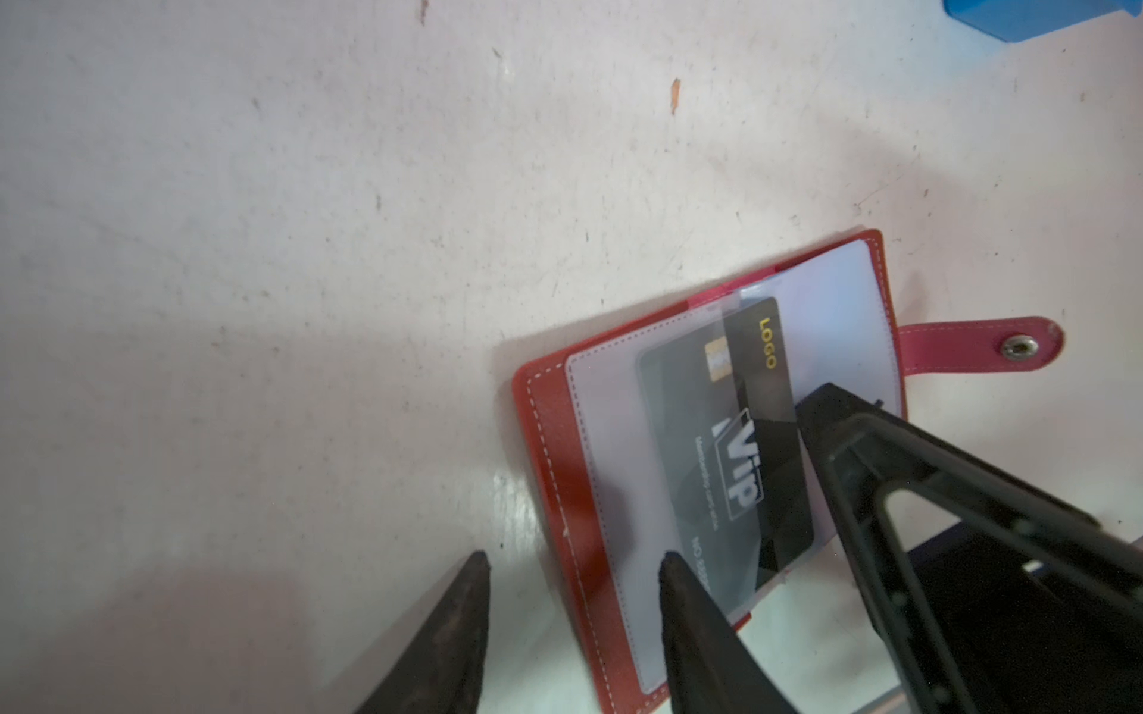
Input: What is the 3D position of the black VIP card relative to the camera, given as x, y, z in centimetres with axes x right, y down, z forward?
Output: (3.9, 0.7, 11.5)
